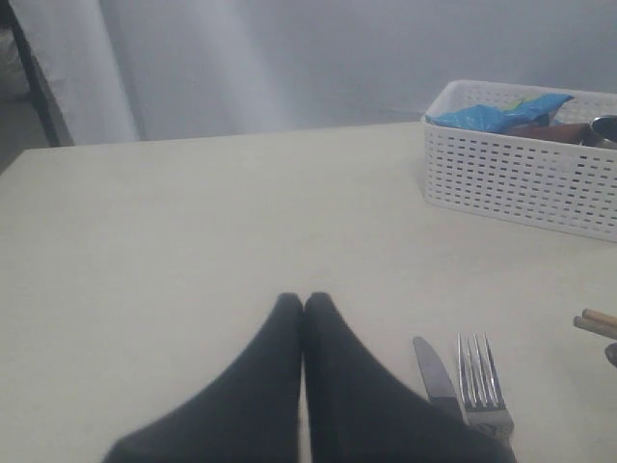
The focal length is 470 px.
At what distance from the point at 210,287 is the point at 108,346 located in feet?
0.297

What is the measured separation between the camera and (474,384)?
0.309 metres

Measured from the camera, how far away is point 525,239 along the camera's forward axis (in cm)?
44.2

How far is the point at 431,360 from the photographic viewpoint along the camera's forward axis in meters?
0.328

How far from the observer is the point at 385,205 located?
19.84 inches

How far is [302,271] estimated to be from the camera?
421mm

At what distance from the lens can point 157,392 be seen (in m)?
0.327

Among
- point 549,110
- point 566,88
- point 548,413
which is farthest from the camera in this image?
point 566,88

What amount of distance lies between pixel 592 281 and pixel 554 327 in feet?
0.226

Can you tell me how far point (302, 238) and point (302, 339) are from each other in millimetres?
369

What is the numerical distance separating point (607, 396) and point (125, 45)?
736mm

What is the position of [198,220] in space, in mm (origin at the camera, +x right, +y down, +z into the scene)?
(-115, 11, 503)

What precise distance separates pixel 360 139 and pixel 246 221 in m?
0.232

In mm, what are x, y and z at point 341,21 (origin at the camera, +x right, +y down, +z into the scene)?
(52, -281, 712)

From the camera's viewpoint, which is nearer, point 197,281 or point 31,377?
point 31,377

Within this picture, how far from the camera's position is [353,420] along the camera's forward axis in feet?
0.204

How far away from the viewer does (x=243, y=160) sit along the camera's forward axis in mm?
614

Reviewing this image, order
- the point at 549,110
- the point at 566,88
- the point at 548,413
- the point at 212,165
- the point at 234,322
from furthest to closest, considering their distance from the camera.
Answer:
the point at 566,88 → the point at 212,165 → the point at 549,110 → the point at 234,322 → the point at 548,413

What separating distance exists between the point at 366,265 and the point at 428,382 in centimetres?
13.2

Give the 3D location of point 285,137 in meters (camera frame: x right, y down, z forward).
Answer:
(-0.029, -0.102, 0.667)

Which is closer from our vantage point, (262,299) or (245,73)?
(262,299)

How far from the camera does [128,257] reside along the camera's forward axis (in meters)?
0.457
